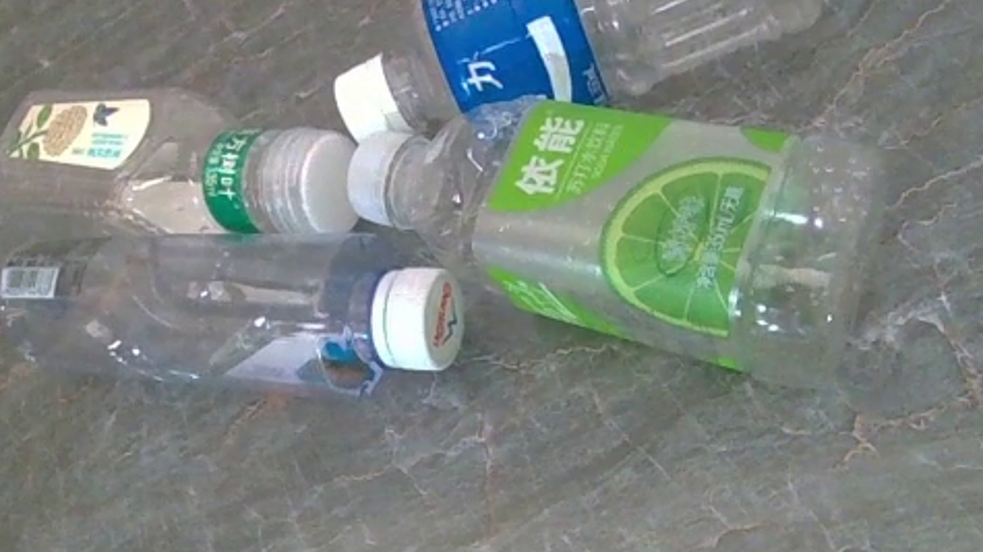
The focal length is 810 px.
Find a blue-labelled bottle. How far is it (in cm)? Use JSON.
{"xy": [590, 7], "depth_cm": 24.4}
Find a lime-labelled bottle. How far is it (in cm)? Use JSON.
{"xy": [706, 240], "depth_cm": 19.8}
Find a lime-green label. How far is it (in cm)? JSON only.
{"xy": [628, 209], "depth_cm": 21.0}
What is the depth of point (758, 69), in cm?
27.8
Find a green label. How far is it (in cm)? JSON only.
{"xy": [226, 158], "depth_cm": 29.2}
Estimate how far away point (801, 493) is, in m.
0.219
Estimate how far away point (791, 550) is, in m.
0.214
